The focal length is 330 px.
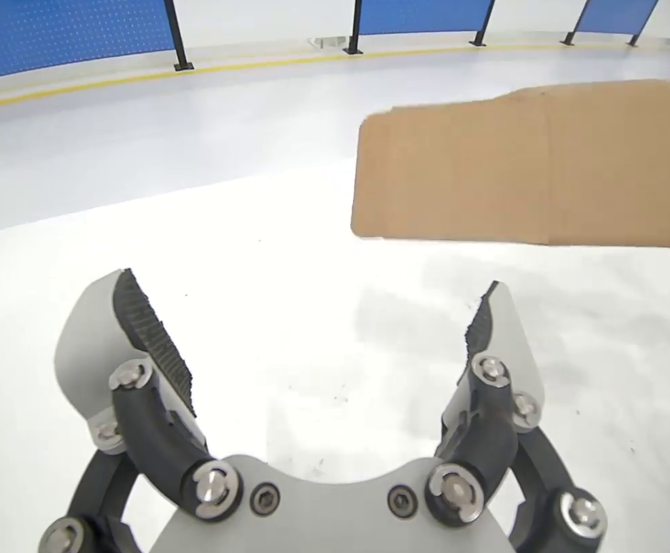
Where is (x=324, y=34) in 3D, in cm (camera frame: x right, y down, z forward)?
(-8.7, -194.8, 253.8)

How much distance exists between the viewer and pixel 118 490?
7.5 centimetres

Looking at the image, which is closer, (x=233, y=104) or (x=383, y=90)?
(x=233, y=104)

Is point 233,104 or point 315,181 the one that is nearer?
point 315,181

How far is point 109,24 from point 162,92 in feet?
1.806

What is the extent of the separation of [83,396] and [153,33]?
288.5 cm

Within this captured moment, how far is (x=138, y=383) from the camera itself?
3.10 inches

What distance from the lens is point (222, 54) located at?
7.757ft

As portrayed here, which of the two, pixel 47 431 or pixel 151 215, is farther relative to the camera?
pixel 151 215

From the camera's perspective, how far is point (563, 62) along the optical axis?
3.138m

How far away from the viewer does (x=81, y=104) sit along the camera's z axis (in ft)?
6.384

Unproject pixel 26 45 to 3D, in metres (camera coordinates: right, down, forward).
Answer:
(-1.979, -1.480, 1.868)

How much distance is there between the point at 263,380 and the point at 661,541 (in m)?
0.354

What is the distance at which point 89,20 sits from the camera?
1917 mm

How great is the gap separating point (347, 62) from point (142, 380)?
3101 mm

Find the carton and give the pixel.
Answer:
[552, 173]

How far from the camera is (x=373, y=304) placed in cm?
35.5

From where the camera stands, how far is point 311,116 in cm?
201.8
